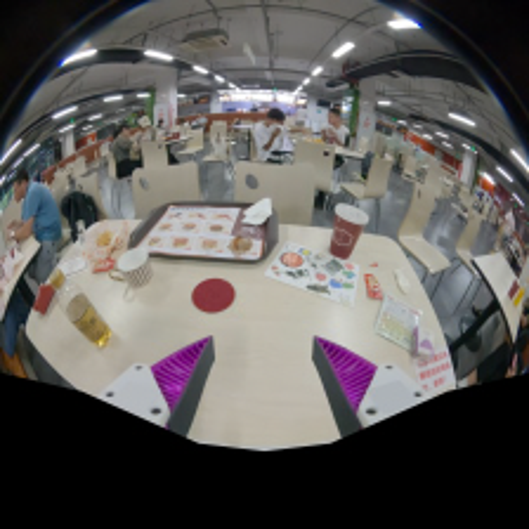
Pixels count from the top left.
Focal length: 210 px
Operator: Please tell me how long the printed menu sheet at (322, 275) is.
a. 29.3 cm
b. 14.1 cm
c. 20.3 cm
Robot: c
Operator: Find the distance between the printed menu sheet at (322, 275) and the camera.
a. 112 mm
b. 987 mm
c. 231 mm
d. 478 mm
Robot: d
